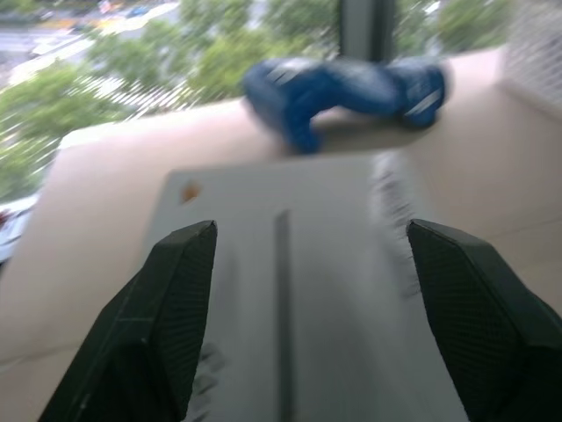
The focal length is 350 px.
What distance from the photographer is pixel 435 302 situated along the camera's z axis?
84 millimetres

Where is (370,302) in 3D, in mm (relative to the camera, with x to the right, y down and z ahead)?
(29, 30, 113)

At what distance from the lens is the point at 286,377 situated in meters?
0.098

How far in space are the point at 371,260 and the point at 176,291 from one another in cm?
7.8

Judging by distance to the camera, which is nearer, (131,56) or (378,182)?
(378,182)

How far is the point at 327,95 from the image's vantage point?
1.223 ft

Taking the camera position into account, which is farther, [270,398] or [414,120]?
[414,120]

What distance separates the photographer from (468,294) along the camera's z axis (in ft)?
0.230

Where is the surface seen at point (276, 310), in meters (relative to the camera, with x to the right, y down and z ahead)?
(-0.002, 0.033, 0.114)

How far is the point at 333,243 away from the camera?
0.132 meters

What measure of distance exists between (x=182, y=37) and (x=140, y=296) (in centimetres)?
94.1

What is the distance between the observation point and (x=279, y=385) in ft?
0.319

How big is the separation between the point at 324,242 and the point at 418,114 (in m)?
0.351

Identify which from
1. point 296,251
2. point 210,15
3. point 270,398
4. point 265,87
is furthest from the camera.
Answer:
point 210,15

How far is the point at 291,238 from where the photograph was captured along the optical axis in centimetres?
13.4

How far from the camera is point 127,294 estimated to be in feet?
0.212

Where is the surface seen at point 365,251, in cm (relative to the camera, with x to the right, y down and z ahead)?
(3.1, 1.4, 12.8)

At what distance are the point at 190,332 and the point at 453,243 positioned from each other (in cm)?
6.1

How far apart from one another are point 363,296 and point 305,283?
0.066ft

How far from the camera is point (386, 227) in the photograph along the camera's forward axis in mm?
135

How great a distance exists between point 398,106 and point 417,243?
36.9 centimetres

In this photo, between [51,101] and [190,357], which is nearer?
[190,357]

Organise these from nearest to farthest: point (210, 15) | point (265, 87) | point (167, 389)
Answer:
point (167, 389)
point (265, 87)
point (210, 15)
